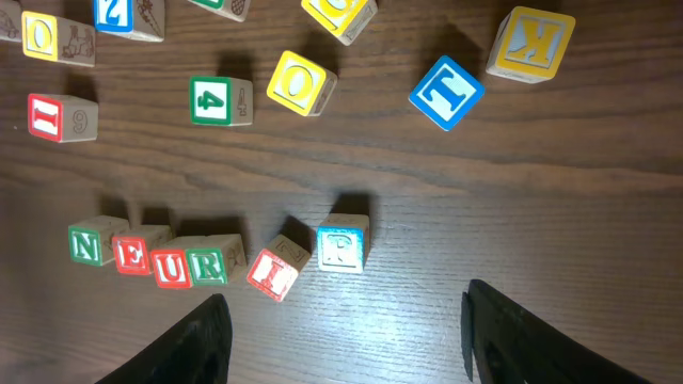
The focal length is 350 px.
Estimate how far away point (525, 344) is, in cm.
6.5
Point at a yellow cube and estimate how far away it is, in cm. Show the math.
Pixel: (302, 84)
Edge pixels: (290, 107), (312, 63)
Size in the image = √((312 − 290)² + (107 − 63)²) = 49 px
Actual size ≈ 2.9 cm
Depth = focal length × actual size ÷ size in the image = 350 × 2.9 ÷ 49 = 20.7 cm
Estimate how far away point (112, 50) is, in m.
0.262
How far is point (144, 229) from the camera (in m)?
0.275
